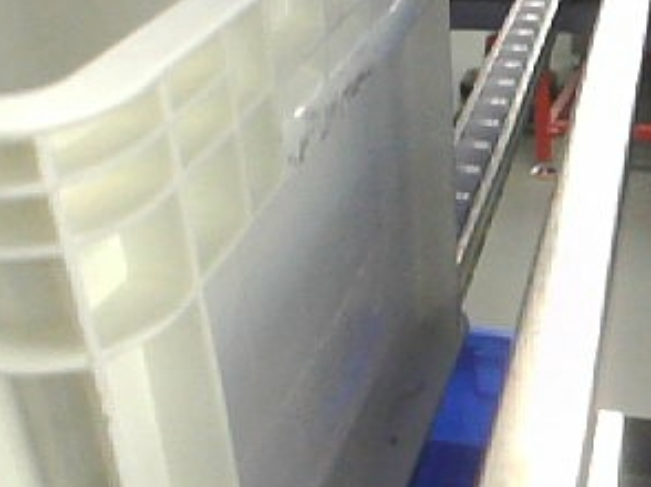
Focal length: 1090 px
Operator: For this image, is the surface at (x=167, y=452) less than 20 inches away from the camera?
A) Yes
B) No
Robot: A
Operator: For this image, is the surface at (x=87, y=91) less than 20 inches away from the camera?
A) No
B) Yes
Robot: B
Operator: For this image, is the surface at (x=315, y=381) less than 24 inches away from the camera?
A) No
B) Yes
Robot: B
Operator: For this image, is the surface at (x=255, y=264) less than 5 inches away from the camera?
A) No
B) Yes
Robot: A
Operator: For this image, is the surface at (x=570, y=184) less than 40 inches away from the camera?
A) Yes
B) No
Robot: A
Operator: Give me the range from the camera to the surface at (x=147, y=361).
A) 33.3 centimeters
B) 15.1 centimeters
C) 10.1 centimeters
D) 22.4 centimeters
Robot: D
